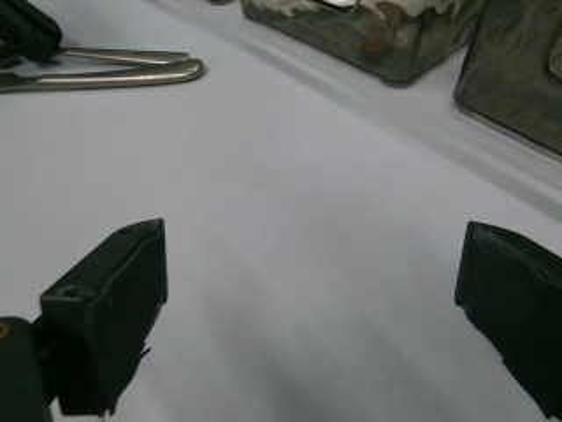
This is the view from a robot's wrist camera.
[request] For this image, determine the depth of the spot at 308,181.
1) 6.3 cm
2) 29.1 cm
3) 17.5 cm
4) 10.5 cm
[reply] 3
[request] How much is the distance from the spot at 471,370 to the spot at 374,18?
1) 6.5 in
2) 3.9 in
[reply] 1
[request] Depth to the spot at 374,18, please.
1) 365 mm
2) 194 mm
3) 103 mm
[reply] 2
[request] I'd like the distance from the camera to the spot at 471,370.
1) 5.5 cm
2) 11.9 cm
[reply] 2
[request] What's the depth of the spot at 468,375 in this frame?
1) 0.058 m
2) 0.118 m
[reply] 2
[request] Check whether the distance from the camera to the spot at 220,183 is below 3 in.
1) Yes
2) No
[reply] 2
